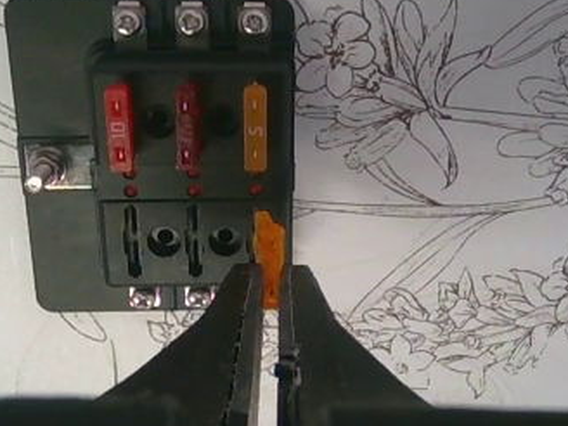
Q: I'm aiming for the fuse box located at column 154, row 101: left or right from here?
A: left
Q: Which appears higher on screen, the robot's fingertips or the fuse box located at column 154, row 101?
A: the fuse box located at column 154, row 101
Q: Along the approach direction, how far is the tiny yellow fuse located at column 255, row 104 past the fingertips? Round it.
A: 3 centimeters
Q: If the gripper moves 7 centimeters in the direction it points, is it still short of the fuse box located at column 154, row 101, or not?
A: no
